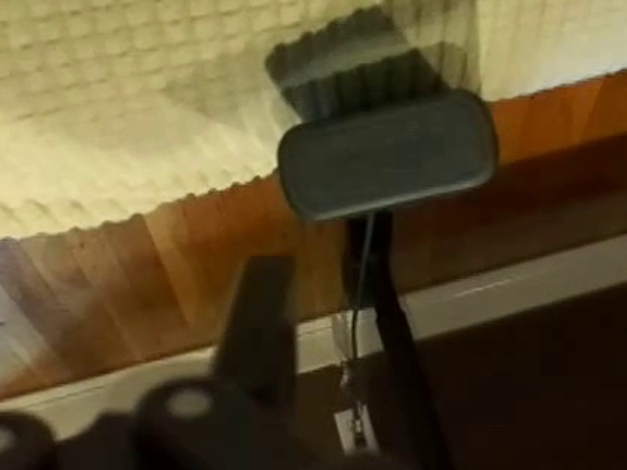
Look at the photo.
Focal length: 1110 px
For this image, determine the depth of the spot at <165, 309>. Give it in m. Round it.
2.20 m
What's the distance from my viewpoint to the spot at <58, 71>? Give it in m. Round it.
0.25 m
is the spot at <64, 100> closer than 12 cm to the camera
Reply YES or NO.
NO
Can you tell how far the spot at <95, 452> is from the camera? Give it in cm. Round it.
12 cm
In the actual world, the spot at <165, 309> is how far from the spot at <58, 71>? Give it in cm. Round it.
197 cm
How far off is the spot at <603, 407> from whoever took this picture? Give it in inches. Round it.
94 in
